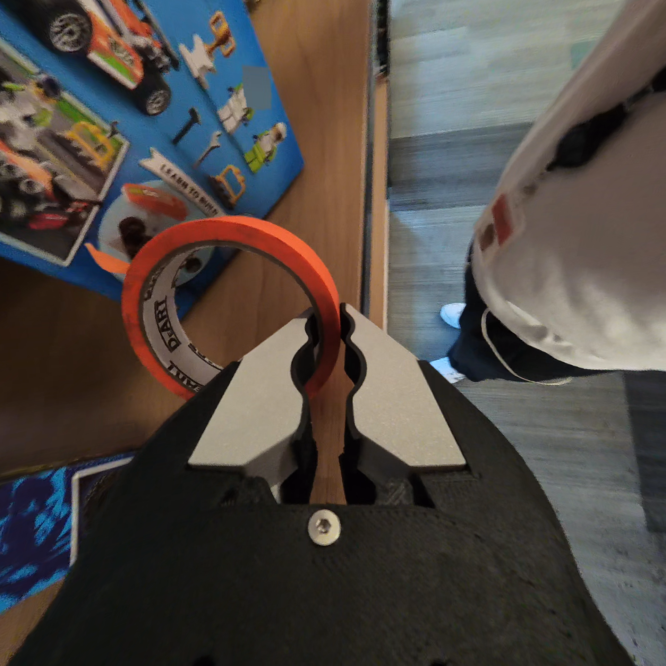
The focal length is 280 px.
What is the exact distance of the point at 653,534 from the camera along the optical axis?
1006 mm

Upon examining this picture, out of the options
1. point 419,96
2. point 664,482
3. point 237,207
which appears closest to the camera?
point 237,207

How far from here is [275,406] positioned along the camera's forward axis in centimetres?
7.9

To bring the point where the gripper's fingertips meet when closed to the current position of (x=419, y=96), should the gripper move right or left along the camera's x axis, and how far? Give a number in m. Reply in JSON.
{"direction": "right", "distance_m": 0.488}

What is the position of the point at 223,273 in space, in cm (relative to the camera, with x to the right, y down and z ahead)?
(-7.5, -4.1, 19.1)

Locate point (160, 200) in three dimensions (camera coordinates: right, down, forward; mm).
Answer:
(-84, -64, 135)

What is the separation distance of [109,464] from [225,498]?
0.425ft

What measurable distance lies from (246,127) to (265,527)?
0.175m

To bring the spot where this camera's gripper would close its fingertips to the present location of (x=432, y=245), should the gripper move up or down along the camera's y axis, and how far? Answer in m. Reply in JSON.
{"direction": "up", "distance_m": 0.421}

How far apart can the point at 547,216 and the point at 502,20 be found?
7.263 feet

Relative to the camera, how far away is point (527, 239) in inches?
12.25

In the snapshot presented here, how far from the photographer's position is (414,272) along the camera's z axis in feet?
4.523

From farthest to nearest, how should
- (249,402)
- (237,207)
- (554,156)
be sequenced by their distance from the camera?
(554,156) → (237,207) → (249,402)

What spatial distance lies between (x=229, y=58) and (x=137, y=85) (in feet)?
0.141

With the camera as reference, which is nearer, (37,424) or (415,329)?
(37,424)

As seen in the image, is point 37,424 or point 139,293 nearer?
point 139,293

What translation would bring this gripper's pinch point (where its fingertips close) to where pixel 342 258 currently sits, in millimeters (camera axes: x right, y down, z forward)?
(6, -33, 25)

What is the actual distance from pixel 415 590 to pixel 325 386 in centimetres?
12.2

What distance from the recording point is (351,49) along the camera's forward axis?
21.1cm

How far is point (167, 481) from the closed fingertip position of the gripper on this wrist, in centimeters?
10.9

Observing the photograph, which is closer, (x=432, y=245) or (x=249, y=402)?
(x=249, y=402)

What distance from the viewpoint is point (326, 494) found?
0.150m

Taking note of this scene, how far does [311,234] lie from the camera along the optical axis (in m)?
0.185

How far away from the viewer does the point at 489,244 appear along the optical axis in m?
0.388

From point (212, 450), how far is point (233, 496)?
0.012 meters

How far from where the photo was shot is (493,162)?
141.3 centimetres

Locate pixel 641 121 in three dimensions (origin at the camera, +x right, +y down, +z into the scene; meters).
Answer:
(0.208, -0.142, 0.188)
